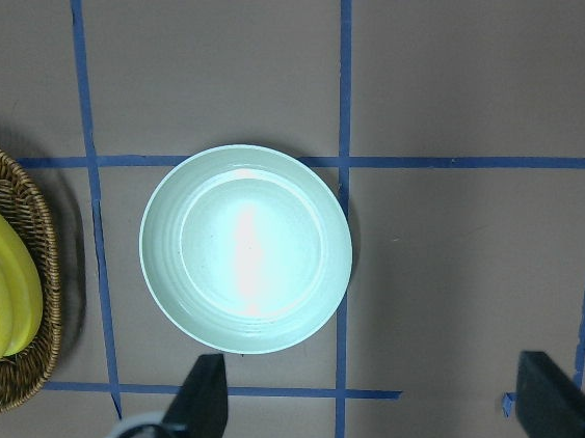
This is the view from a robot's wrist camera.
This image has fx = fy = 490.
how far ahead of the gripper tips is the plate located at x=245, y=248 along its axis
approximately 11.9 in
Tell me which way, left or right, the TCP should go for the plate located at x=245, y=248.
left
